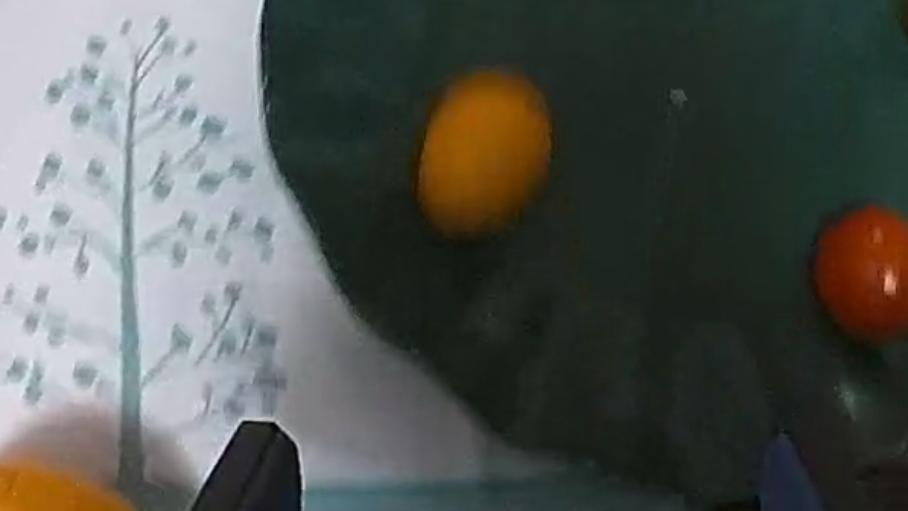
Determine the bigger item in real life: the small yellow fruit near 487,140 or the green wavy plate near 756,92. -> green wavy plate
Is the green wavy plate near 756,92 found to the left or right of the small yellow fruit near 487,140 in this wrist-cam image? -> right
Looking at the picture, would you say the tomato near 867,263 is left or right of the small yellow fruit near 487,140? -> right
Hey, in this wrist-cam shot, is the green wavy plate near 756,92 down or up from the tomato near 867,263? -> up
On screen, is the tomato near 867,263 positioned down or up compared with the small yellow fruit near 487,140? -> down
